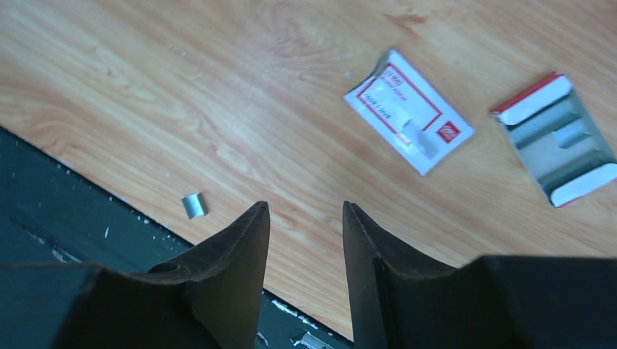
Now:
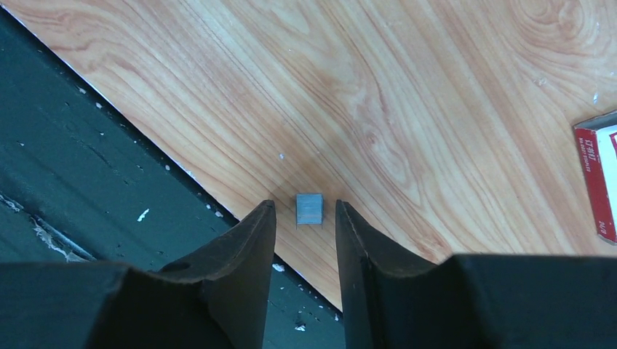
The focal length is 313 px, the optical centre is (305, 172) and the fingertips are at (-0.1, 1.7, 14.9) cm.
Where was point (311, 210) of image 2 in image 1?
[196, 206]
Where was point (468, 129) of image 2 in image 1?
[270, 122]
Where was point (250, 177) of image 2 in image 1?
[155, 192]
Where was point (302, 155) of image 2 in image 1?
[178, 170]
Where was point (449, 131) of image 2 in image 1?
[259, 128]
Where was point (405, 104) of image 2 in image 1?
[224, 119]
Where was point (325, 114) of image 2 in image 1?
[181, 141]
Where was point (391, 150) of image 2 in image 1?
[229, 152]
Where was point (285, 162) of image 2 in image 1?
[171, 177]
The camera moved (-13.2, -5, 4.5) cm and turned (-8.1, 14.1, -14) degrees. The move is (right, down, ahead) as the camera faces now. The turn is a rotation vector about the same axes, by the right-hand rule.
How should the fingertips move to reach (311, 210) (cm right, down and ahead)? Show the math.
In image 1: (196, 206)
Lens distortion: small
Without the rotation = (196, 206) rotated by (8.1, -14.1, 14) degrees = (100, 122)
Disparity in x = 100 − 311 = -211 px
Pixels from centre = 100 − 305 = -205 px
Depth = (focal length × move right − pixels from centre × move ahead) ÷ disparity = (313 × (-13.2) − (-205) × 4.5) ÷ (-211) = (-4131.6 − (-922.5)) ÷ (-211) = -3209.1 ÷ (-211) = 15.2 cm
Right of the camera = (x − centre x) × depth ÷ focal length = (311 − 305) × 15.2 ÷ 313 = 0.3 cm
Down from the camera = (y − centre y) × depth ÷ focal length = (210 − 172) × 15.2 ÷ 313 = 1.8 cm
Offset = (right, down, depth) − fingertips = (0.3, 1.8, 15.2) − (-0.1, 1.7, 14.9) = (0.4, 0.1, 0.3) cm
Would closing now pinch that exact spot? yes
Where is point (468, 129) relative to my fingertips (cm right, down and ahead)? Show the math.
In image 1: (270, 122)
Lens distortion: small
Without the rotation = (270, 122) rotated by (8.1, -14.1, 14) degrees = (207, 54)
Disparity in x = 207 − 468 = -261 px
Pixels from centre = 207 − 305 = -98 px
Depth = (focal length × move right − pixels from centre × move ahead) ÷ disparity = (313 × (-13.2) − (-98) × 4.5) ÷ (-261) = (-4131.6 − (-441)) ÷ (-261) = -3690.6 ÷ (-261) = 14.1 cm
Right of the camera = (x − centre x) × depth ÷ focal length = (468 − 305) × 14.1 ÷ 313 = 7.3 cm
Down from the camera = (y − centre y) × depth ÷ focal length = (129 − 172) × 14.1 ÷ 313 = -1.9 cm
Offset = (right, down, depth) − fingertips = (7.3, -1.9, 14.1) − (-0.1, 1.7, 14.9) = (7.4, -3.6, -0.8) cm
Would closing now pinch that exact spot? no
